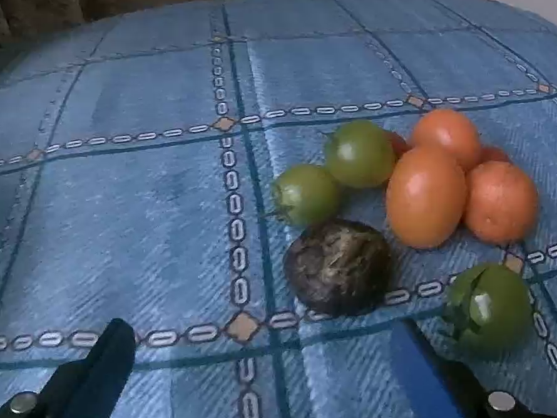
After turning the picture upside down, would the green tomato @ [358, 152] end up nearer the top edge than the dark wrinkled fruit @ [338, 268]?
no
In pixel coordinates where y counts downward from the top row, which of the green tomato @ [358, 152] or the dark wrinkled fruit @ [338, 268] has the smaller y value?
the green tomato
